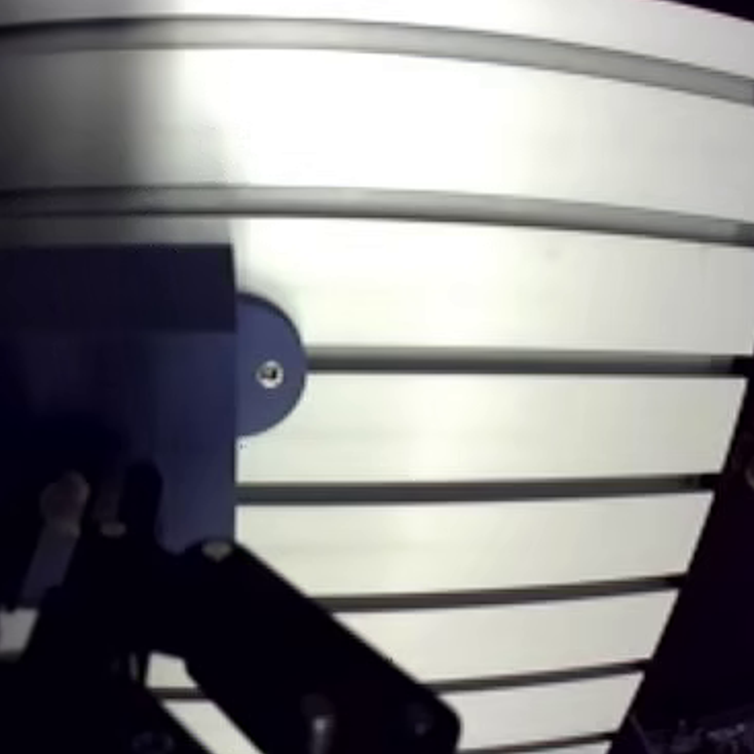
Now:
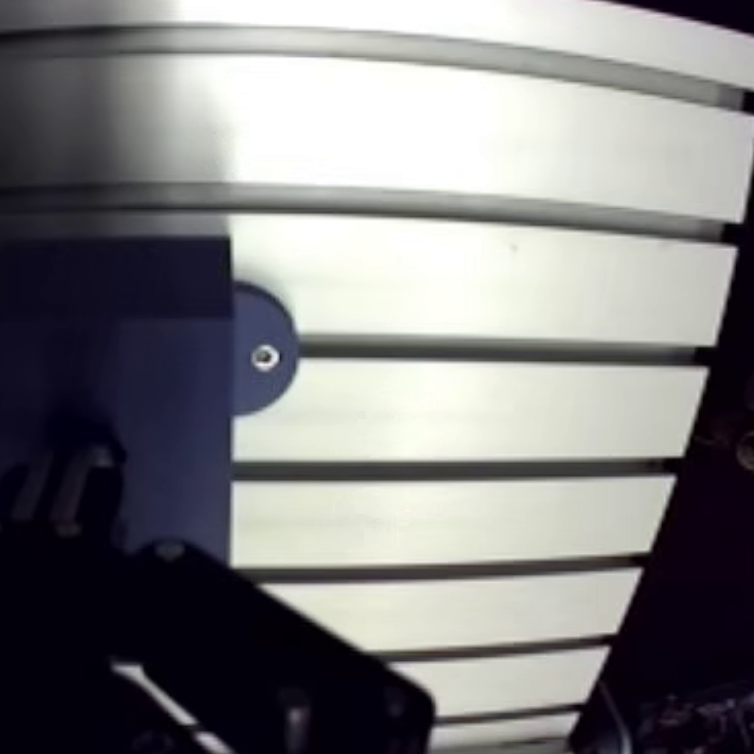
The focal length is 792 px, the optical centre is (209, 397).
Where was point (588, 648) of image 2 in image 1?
[620, 674]
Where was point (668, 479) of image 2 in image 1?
[706, 496]
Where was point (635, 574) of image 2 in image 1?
[671, 595]
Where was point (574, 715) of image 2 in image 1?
[606, 744]
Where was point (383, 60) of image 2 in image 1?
[409, 55]
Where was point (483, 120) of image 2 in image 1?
[514, 118]
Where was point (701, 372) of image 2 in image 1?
[740, 383]
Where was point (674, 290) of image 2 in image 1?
[711, 297]
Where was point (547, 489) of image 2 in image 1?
[579, 509]
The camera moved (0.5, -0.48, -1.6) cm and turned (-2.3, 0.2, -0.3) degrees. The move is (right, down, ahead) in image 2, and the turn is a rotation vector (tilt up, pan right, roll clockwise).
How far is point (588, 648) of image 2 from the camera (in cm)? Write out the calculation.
Match in image 1: (620, 674)
Lens distortion: too large to triangulate
Depth by eye ≈ 33.5 cm
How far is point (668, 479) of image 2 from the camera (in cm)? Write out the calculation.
Match in image 1: (706, 496)
Lens distortion: too large to triangulate
Depth by eye ≈ 28.9 cm
